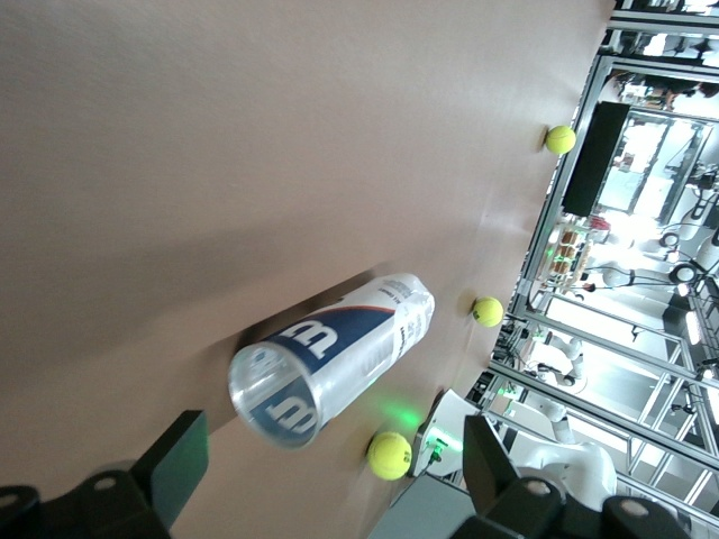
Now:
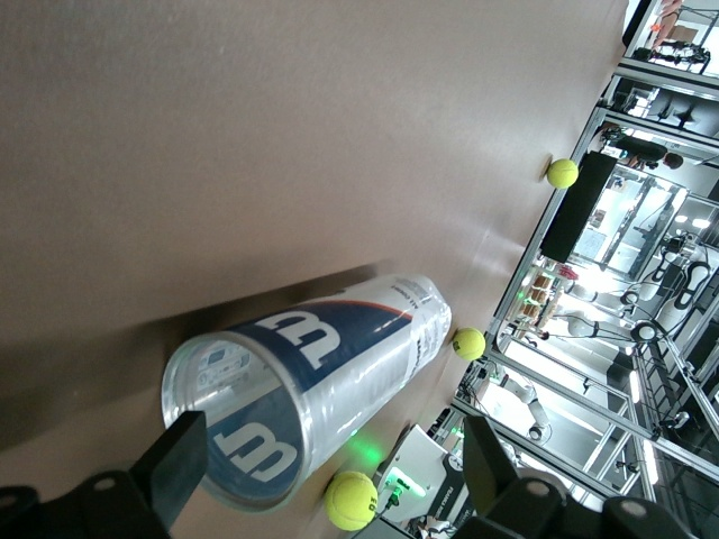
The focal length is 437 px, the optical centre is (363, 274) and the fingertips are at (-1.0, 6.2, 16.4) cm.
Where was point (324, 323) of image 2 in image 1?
[325, 327]
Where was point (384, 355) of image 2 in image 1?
[372, 342]
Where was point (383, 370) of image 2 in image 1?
[371, 352]
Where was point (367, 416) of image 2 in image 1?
[366, 385]
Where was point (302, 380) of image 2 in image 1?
[312, 367]
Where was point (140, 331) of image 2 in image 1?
[210, 350]
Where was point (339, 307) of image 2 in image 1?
[337, 313]
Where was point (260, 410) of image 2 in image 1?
[295, 388]
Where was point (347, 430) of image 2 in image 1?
[348, 395]
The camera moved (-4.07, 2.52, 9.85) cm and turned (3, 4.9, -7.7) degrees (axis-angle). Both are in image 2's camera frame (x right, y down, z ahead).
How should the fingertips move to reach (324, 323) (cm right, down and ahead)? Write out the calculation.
Same point in image 1: (325, 327)
Lens distortion: small
Without the rotation = (325, 327) rotated by (-3, -4.9, 7.7) degrees = (278, 343)
Parallax in x = 278 − 324 = -46 px
Pixels from centre = 278 − 363 = -85 px
Depth = (focal length × move right − pixels from centre × move ahead) / parallax = (437 × (-4.07) − (-85) × 9.85) / (-46) = (-1778.59 − (-837.25)) / (-46) = -941.34 / (-46) = 20.5 cm
Right of the camera = (x − centre x) × depth / focal length = (324 − 363) × 20.5 / 437 = -1.8 cm
Down from the camera = (y − centre y) × depth / focal length = (323 − 274) × 20.5 / 437 = 2.3 cm
From the fingertips = (right, down, depth) − fingertips = (-1.8, 2.3, 20.5) − (-1.0, 6.2, 16.4) = (-0.8, -3.9, 4.1) cm
Between the fingers? no
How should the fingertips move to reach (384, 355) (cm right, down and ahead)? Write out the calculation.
Same point in image 1: (372, 342)
Lens distortion: small
Without the rotation = (372, 342) rotated by (-3, -4.9, 7.7) degrees = (324, 364)
Parallax in x = 324 − 384 = -60 px
Pixels from centre = 324 − 363 = -39 px
Depth = (focal length × move right − pixels from centre × move ahead) / parallax = (437 × (-4.07) − (-39) × 9.85) / (-60) = (-1778.59 − (-384.15)) / (-60) = -1394.44 / (-60) = 23.2 cm
Right of the camera = (x − centre x) × depth / focal length = (384 − 363) × 23.2 / 437 = 1.1 cm
Down from the camera = (y − centre y) × depth / focal length = (355 − 274) × 23.2 / 437 = 4.3 cm
From the fingertips = (right, down, depth) − fingertips = (1.1, 4.3, 23.2) − (-1.0, 6.2, 16.4) = (2.1, -1.9, 6.8) cm
Between the fingers? no
